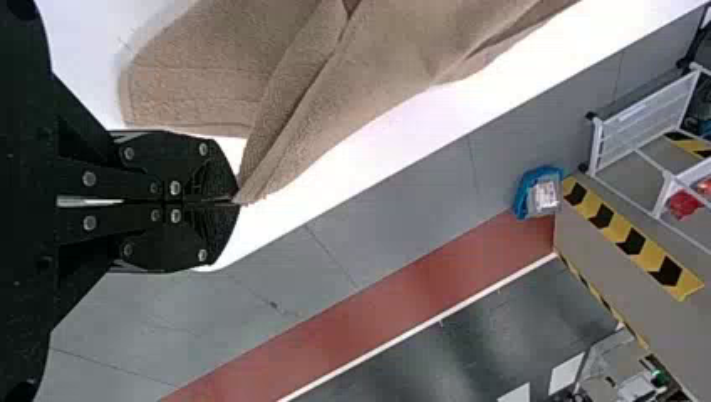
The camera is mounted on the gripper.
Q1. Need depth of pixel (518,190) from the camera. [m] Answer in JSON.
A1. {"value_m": 2.01}

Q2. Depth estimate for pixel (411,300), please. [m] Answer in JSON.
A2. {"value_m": 2.46}

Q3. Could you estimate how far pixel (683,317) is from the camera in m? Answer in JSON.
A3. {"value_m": 1.67}

